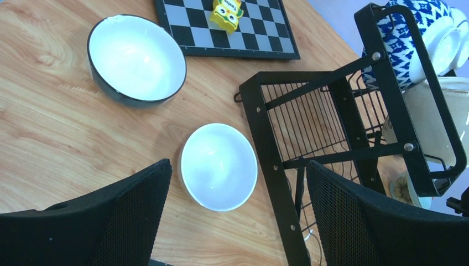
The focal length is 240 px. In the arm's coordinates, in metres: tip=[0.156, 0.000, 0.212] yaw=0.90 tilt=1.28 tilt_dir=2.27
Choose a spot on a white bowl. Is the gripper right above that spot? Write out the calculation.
White bowl: at (217, 160)
Where the gripper would land: (149, 192)
Offset right in the image ≈ 0.089 m
Offset up in the image ≈ 0.053 m
Image right, in the arm's axes = (cos(yaw), sin(yaw)) = (cos(0.90), sin(0.90)) = (0.622, 0.783)
Image up, in the arm's axes = (-sin(yaw), cos(yaw)) = (-0.783, 0.622)
Move = offset right * image right + offset up * image up = 0.089 * (0.622, 0.783) + 0.053 * (-0.783, 0.622) = (0.014, 0.103) m
New position = tip + move = (0.156, 0.000) + (0.014, 0.103) = (0.170, 0.103) m
Length of the move = sqrt(0.014^2 + 0.103^2) = 0.104 m
Lined up (within 0.02 m)? 0.104 >= 0.02, so no
